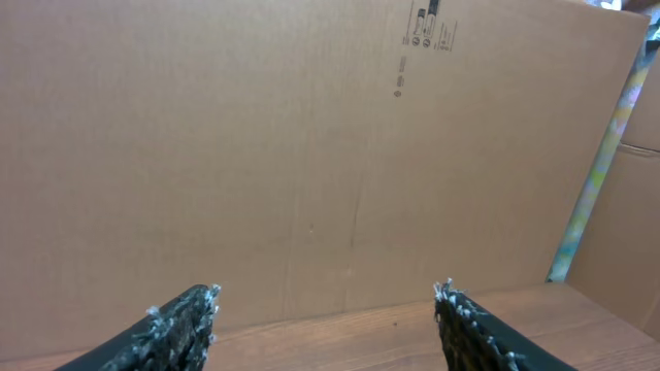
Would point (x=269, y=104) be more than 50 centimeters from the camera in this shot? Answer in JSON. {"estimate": true}
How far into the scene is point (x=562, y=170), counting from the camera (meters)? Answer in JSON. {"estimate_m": 0.880}
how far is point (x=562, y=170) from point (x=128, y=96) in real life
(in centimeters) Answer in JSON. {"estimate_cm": 100.4}
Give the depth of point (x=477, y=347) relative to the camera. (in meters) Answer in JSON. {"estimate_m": 0.074}
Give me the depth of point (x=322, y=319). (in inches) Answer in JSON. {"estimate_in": 30.3}
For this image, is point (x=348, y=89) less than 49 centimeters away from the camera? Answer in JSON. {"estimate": false}
